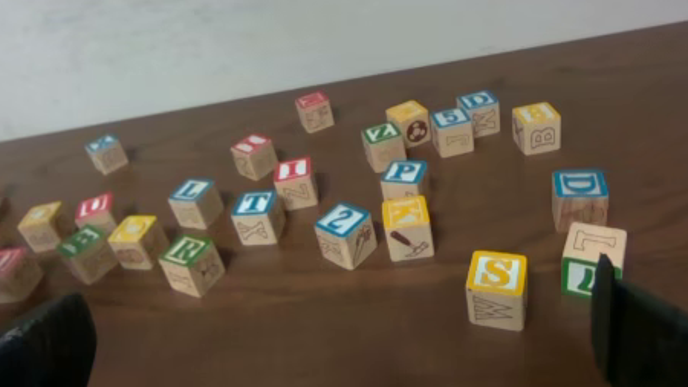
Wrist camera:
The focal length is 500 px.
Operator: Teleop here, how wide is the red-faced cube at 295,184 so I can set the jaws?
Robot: 3.2 cm
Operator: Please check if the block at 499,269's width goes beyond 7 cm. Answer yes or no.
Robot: no
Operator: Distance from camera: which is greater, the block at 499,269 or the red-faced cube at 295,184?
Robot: the red-faced cube
